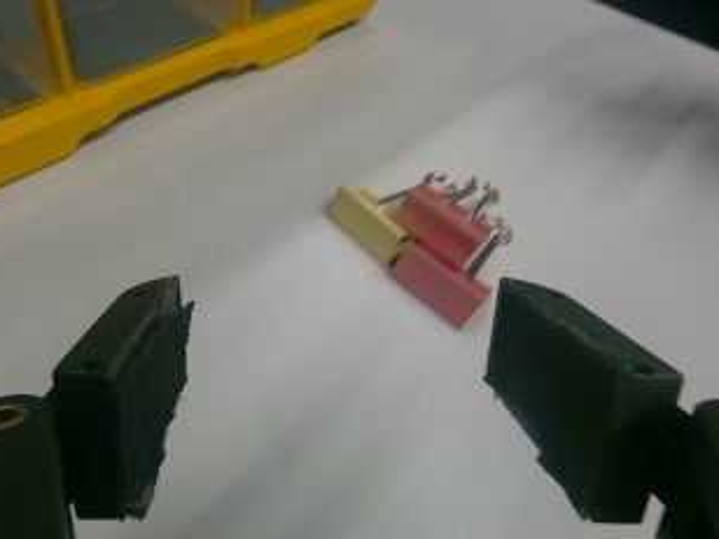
Input: Measure the width of the yellow clip located at (358, 211) from the image.
Output: around 2.1 centimeters
Input: The pink clip located at (454, 292) — depth?
Output: around 22.8 centimeters
Input: Distance of the yellow clip located at (358, 211) from the lens?
Output: around 25.1 centimeters
Input: What is the length of the yellow clip located at (358, 211) at its widest or tallest, whichever is longer?
Output: around 4.3 centimeters
Input: what is distance between the pink clip located at (454, 292) and the yellow clip located at (358, 211)
Output: around 6.1 centimeters
